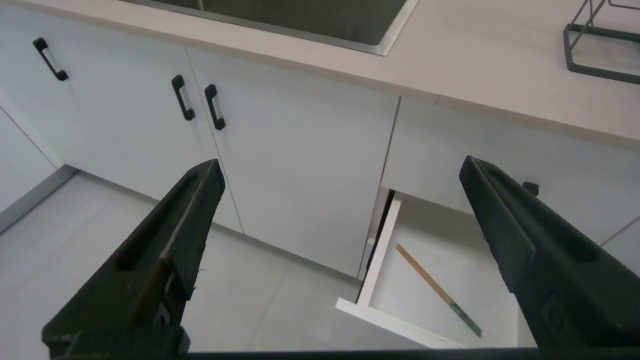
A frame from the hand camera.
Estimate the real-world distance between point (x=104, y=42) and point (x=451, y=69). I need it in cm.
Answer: Roughly 62.9 cm
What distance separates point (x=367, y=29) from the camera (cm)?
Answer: Roughly 54.7 cm
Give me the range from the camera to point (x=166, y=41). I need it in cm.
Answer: Roughly 54.1 cm
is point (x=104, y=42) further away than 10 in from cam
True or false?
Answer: True
